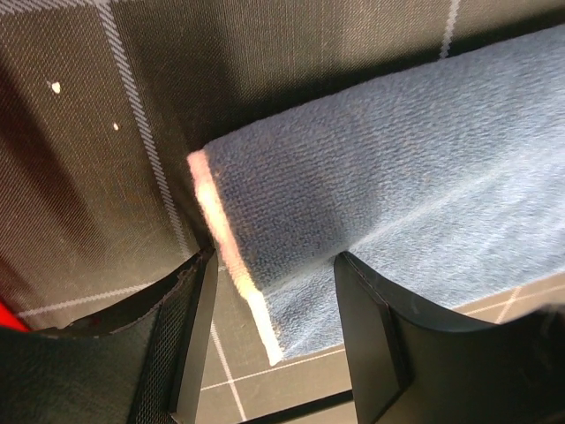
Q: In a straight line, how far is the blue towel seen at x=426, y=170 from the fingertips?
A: 2.7 inches
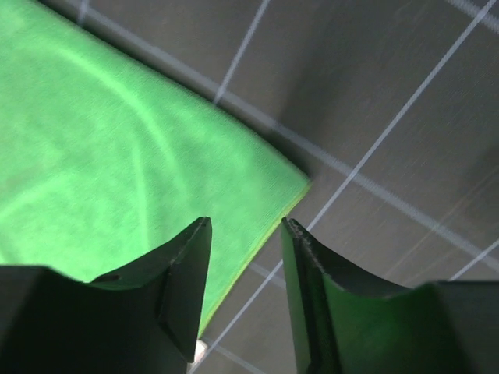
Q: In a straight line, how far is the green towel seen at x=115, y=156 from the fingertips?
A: 5.8 inches
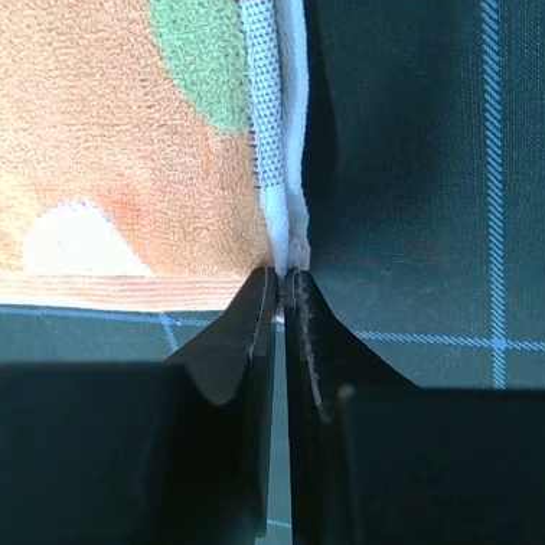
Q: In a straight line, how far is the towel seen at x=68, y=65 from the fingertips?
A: 3.0 inches
